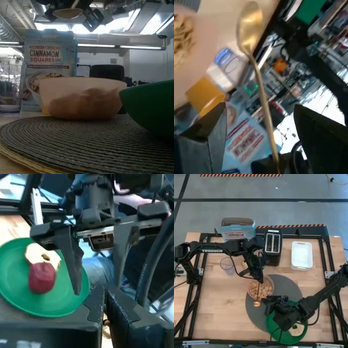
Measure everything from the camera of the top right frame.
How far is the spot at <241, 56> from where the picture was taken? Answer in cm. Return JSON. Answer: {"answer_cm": 55.1}
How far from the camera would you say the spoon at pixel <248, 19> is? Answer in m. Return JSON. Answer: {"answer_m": 0.404}
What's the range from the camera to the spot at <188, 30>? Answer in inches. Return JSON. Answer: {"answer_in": 8.4}
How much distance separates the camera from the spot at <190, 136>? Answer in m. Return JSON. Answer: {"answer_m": 0.057}
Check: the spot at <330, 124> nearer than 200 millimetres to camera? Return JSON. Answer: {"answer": true}
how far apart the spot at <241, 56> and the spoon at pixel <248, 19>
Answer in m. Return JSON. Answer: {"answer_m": 0.166}
